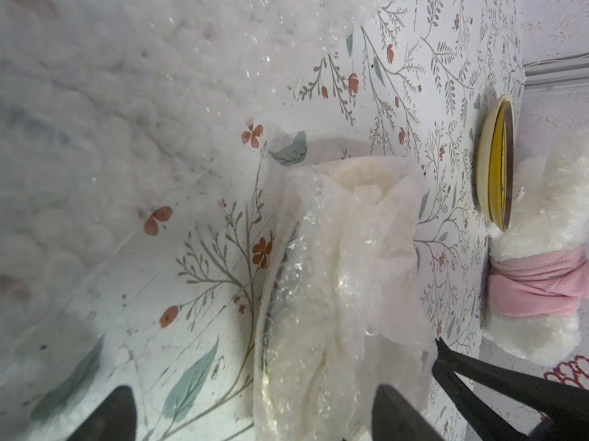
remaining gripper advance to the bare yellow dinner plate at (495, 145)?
Approx. 31.8 cm.
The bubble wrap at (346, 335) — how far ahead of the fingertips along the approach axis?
Approx. 5.2 cm.
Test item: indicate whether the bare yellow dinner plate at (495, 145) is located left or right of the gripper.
Right.
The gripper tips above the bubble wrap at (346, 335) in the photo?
No.
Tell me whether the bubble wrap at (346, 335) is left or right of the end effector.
Right.
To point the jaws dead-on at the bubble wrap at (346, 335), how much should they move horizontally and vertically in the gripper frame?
4.1 cm right, then 2.9 cm down.
